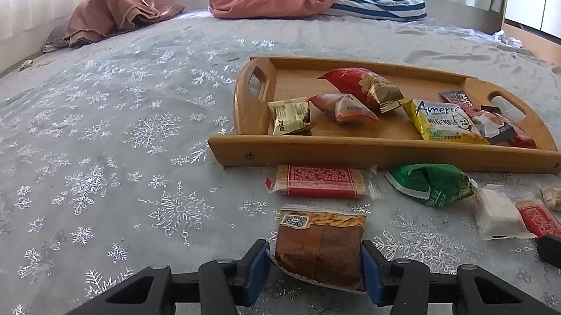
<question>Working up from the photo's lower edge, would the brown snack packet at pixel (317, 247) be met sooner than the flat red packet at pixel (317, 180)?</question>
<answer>Yes.</answer>
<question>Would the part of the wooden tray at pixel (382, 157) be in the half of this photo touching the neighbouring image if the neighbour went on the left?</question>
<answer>No.</answer>
